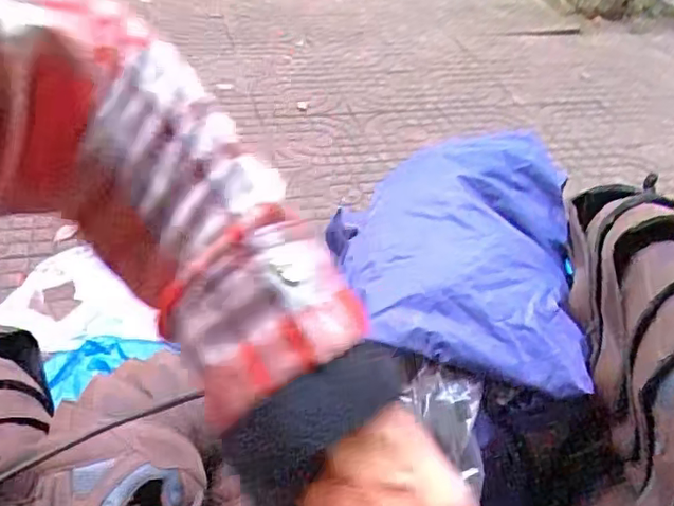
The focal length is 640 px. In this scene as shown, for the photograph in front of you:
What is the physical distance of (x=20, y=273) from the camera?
112.1cm

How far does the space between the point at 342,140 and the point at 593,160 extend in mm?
697

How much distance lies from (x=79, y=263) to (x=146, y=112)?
39.73 inches

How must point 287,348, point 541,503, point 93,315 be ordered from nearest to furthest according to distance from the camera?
point 287,348, point 541,503, point 93,315

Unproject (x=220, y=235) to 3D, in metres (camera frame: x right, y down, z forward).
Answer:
(-0.038, -0.006, 0.207)

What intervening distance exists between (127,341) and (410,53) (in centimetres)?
159.6

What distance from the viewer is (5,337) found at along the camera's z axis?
0.78 metres

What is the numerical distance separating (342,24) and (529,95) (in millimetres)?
758

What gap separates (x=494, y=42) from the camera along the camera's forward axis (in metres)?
2.50

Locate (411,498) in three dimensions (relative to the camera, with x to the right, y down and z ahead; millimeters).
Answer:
(23, 77, 202)

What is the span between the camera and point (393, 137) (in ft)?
5.61

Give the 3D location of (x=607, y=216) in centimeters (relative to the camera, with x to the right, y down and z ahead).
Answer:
(28.9, -3.9, 68.7)

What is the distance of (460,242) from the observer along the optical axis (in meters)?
0.66

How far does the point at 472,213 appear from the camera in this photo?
26.98 inches

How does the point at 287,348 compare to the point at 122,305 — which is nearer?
the point at 287,348

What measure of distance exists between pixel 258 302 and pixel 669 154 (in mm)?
1816

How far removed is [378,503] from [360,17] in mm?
2506

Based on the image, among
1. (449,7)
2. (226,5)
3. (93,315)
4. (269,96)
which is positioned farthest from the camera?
(449,7)

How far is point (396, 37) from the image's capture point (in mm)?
2367

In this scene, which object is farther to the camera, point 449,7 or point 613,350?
point 449,7

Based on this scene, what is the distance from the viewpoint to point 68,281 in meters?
1.10

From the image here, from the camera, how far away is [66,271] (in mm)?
1110
